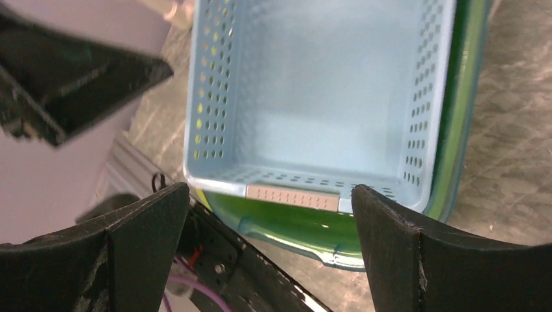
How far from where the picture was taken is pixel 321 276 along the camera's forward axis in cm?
32.9

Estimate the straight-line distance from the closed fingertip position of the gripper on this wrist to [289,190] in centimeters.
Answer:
8.9

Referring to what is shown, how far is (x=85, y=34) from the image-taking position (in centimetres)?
46.7

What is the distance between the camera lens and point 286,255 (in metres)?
0.356

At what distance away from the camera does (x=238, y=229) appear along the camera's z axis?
28.2 cm

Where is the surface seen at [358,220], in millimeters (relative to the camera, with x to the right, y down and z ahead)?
(38, 32, 137)

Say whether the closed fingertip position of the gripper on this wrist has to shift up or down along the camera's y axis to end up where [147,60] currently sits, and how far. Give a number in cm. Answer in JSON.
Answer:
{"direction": "up", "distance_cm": 8.1}

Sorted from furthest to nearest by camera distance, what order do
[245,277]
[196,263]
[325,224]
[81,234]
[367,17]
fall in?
[196,263]
[245,277]
[367,17]
[325,224]
[81,234]

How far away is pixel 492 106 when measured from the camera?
0.268 meters

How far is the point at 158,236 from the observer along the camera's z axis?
0.116 metres

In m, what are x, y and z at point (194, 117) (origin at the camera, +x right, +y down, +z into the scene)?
(-0.081, -0.035, 0.266)

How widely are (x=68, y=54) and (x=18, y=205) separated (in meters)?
0.516

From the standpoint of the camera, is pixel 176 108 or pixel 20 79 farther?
pixel 176 108

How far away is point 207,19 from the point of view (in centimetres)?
26.8

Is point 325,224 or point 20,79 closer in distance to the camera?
point 20,79

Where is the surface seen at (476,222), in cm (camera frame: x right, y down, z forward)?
(18.3, 6.4, 26.2)

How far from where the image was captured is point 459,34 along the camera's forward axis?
20.4 centimetres

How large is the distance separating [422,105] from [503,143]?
0.315ft

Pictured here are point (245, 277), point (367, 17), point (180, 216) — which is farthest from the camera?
point (245, 277)

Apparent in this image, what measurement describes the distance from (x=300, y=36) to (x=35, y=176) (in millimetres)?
531

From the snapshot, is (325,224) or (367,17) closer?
(325,224)

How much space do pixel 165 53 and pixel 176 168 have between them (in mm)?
235

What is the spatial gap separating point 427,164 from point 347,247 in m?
0.091

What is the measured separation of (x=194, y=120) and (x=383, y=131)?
190 millimetres

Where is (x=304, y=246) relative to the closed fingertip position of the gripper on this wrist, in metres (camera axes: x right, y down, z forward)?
(0.026, 0.060, 0.093)

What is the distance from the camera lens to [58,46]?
0.156m

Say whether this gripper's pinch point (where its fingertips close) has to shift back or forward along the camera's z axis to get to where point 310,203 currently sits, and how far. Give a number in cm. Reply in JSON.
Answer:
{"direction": "forward", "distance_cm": 8.1}
